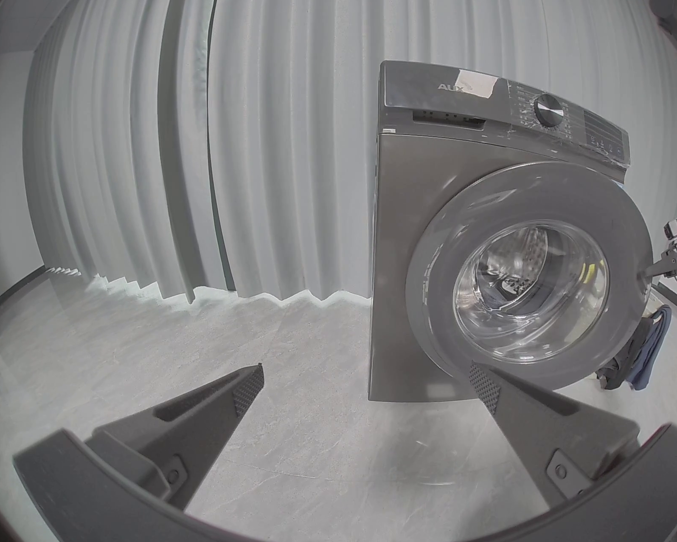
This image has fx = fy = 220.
> Compute the depth of the pleated curtain seen at 208,144 in camera coordinates.
Approximately 81.4 cm.
> Nearer to camera: the spot at pixel 461,252, or the spot at pixel 439,356?
The spot at pixel 461,252.
> Estimate depth: the spot at pixel 262,115.
Approximately 74.8 cm.
> Check whether the spot at pixel 549,203 lies at a greater depth than the spot at pixel 234,335. (yes/no)
No.
> The spot at pixel 450,388 is how far from the camera?
Approximately 56.0 cm.
> Compute the depth of the spot at pixel 308,304 in camera coordinates.
Approximately 114.5 cm.
